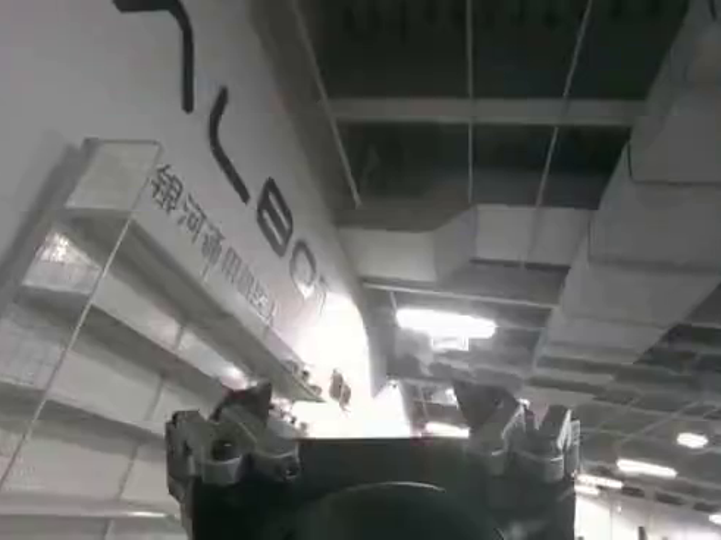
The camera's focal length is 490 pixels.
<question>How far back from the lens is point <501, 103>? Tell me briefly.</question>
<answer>Depth: 12.7 ft.</answer>
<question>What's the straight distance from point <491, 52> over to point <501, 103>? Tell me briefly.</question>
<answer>About 1.8 ft, straight-line.</answer>
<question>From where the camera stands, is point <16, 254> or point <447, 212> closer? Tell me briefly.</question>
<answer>Going with point <16, 254>.</answer>
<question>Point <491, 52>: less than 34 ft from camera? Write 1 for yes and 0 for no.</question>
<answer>1</answer>
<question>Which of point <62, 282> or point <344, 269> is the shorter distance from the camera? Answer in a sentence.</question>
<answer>The nearer one is point <62, 282>.</answer>
